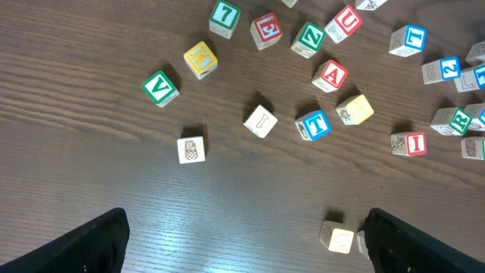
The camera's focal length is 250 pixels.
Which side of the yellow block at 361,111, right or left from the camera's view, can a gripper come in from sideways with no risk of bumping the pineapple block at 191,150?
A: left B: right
B
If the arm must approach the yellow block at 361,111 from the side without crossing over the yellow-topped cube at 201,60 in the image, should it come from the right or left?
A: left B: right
B
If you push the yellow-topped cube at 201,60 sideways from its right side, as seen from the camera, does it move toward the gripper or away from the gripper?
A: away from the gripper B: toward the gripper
A
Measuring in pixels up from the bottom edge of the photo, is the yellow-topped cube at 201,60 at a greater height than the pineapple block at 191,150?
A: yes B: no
A
